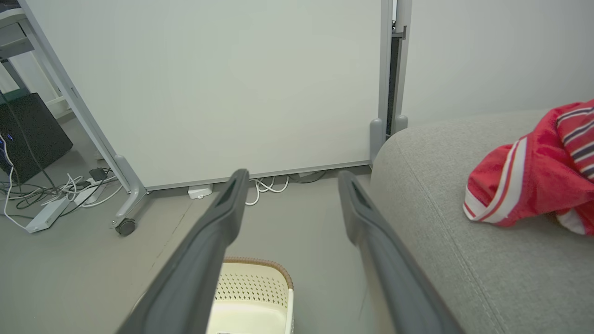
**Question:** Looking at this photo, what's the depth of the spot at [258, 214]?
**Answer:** Roughly 0.808 meters.

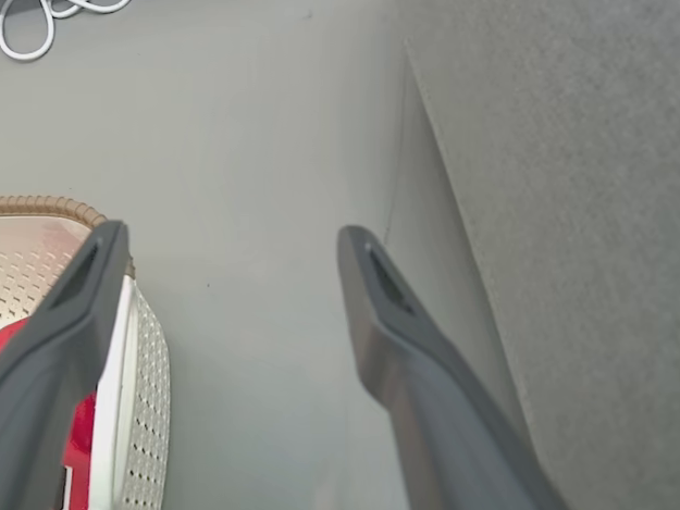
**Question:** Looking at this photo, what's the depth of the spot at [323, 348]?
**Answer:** Roughly 0.410 meters.

